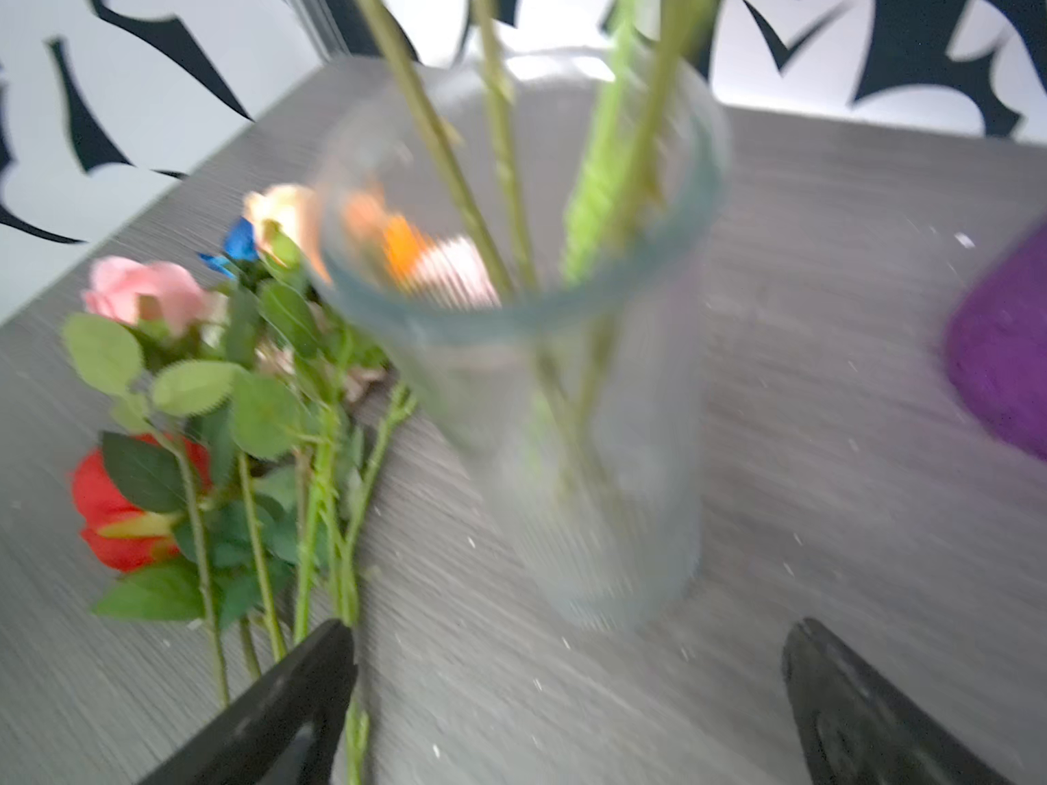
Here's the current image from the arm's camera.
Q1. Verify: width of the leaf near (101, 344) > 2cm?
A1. Yes.

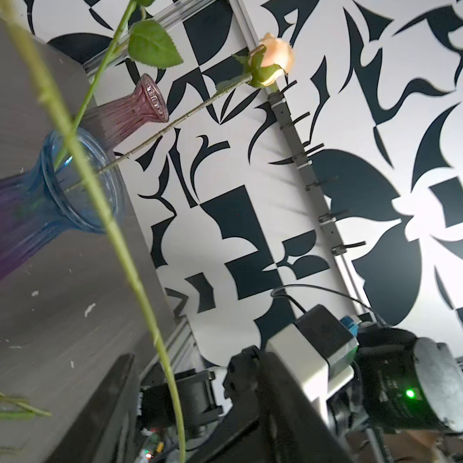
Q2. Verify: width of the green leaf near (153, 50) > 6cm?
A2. No.

